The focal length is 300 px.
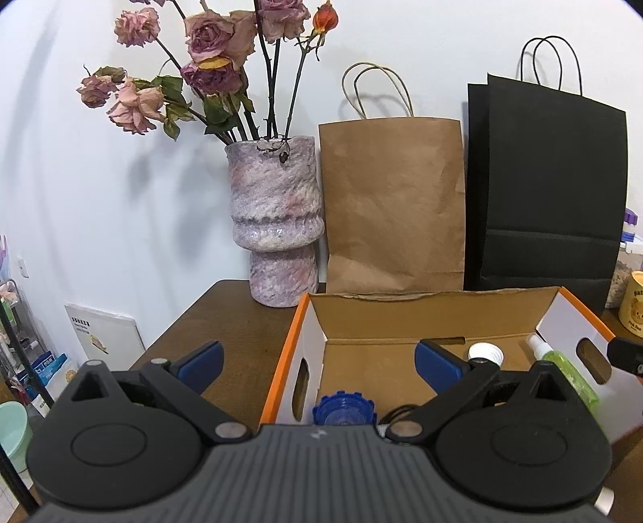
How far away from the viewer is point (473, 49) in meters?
0.32

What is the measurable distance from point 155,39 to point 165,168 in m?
0.27

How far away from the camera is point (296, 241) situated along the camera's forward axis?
383 millimetres

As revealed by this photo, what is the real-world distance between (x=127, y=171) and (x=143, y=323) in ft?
1.30

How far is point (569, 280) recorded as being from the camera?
31.7cm

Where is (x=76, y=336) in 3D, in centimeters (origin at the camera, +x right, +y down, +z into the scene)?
(-92.2, 25.7, 83.5)

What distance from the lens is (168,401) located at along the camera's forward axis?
6.6cm

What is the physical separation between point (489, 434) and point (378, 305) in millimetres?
273

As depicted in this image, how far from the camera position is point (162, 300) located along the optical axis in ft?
2.10

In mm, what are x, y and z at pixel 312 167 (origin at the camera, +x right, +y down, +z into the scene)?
(-10, -133, 380)

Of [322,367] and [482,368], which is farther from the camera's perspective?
[322,367]

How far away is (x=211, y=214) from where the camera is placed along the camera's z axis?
52.4 centimetres

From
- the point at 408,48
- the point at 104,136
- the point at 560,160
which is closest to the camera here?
the point at 560,160

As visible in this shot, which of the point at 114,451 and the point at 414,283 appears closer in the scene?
the point at 114,451

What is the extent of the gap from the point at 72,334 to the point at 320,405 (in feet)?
3.73

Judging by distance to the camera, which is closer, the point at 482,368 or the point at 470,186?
the point at 482,368

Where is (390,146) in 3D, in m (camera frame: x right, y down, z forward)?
(0.094, -0.161, 0.367)

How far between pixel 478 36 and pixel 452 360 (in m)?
0.48

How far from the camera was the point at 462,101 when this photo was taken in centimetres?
36.2

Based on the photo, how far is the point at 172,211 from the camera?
540 mm

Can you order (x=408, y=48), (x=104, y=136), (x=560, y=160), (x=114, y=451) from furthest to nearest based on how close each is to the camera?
(x=104, y=136) > (x=408, y=48) > (x=560, y=160) > (x=114, y=451)

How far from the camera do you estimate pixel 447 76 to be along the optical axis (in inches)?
13.88

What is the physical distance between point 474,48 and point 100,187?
810 mm
